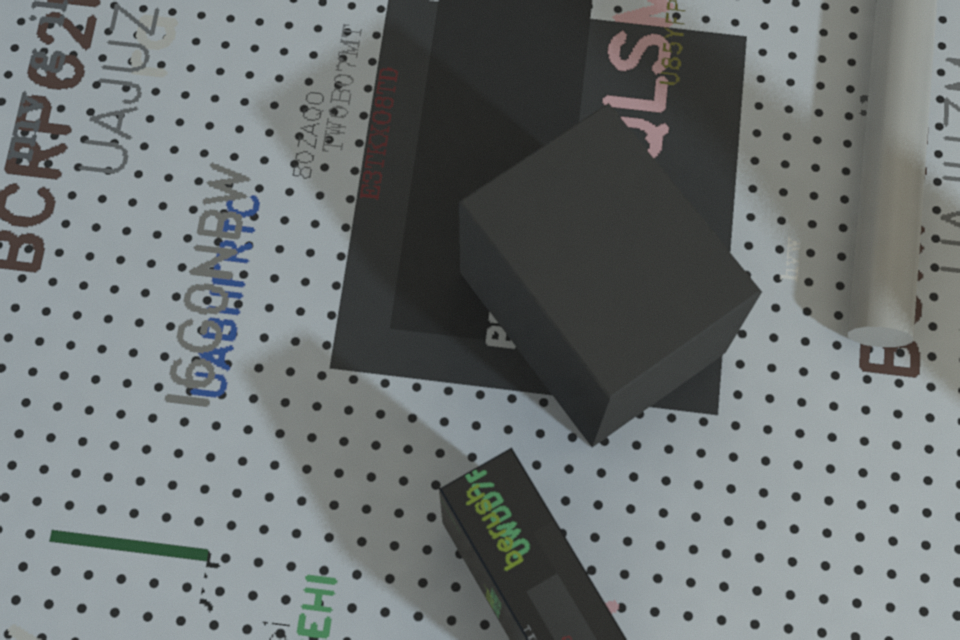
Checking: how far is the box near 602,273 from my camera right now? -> Approx. 50.8 cm
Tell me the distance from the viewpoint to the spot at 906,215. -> Approx. 57.2 cm
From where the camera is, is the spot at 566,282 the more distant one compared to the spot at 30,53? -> No
